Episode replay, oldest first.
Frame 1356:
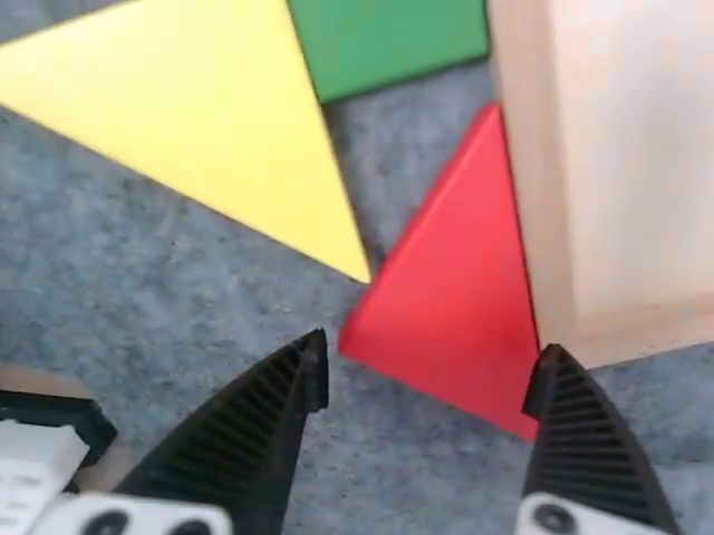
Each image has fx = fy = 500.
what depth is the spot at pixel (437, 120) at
roughly 0.113 m

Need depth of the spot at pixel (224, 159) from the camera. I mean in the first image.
roughly 0.104 m

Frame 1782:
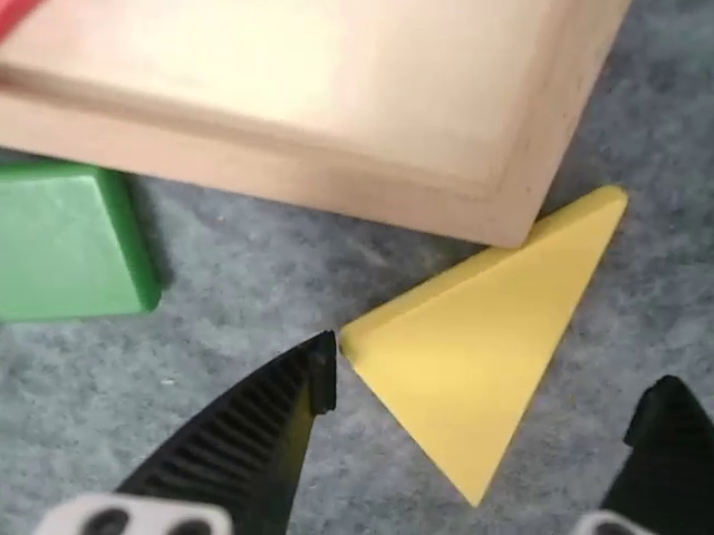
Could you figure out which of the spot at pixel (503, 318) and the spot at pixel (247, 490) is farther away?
the spot at pixel (503, 318)

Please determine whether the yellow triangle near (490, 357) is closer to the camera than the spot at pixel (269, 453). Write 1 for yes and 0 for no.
0

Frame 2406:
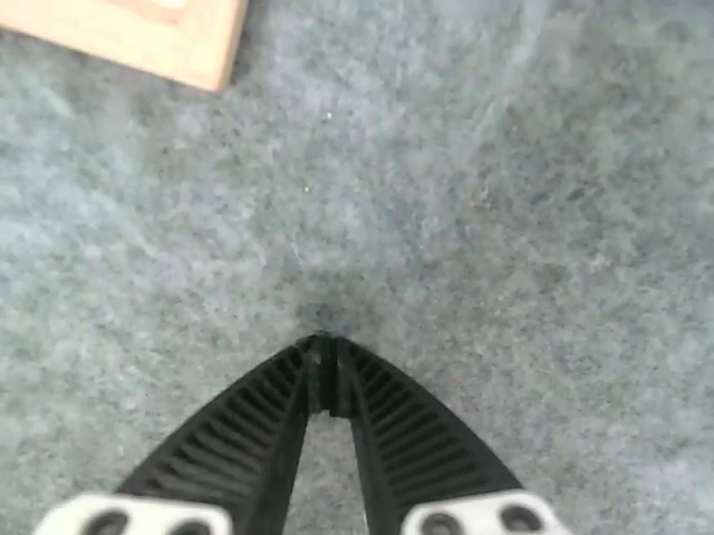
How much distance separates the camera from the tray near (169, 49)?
roughly 0.090 m

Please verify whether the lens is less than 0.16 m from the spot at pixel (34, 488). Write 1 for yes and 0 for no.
1

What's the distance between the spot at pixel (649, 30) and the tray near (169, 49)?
roughly 0.094 m

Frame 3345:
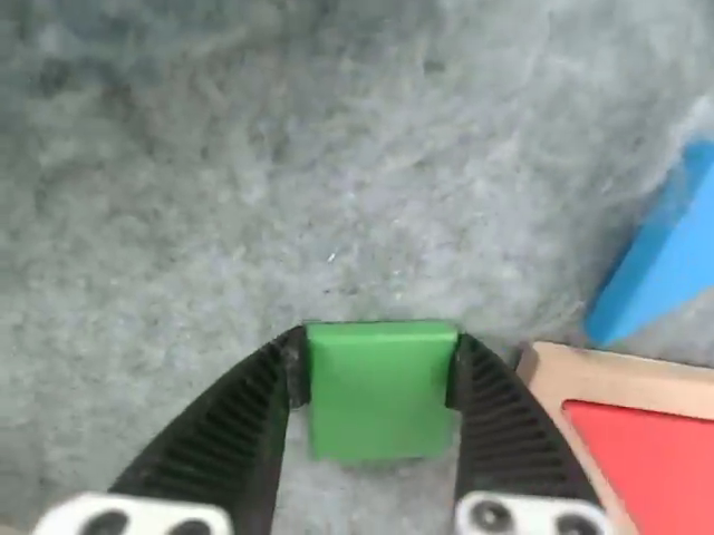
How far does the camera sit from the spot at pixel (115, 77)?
roughly 0.097 m

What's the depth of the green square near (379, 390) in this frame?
roughly 0.120 m

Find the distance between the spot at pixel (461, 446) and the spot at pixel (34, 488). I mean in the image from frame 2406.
roughly 0.107 m

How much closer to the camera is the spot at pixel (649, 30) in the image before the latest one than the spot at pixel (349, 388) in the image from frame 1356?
0.040 m

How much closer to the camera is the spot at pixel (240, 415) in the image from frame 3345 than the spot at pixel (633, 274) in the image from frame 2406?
0.022 m

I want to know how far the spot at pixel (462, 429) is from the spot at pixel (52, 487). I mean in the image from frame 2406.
roughly 0.102 m

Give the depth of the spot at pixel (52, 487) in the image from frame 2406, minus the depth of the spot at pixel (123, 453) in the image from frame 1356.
-0.026 m

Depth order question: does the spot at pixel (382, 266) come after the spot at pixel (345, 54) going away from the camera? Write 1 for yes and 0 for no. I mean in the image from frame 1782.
1

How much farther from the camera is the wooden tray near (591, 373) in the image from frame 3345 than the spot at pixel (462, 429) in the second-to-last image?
0.025 m

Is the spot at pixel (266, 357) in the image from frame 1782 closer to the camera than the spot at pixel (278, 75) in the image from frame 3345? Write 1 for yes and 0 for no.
0

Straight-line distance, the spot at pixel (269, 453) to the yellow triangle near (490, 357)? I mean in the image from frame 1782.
roughly 0.054 m

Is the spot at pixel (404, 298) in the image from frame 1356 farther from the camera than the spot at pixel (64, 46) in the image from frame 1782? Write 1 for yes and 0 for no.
1

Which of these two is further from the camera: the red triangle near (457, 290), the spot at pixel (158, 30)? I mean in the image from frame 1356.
the red triangle near (457, 290)

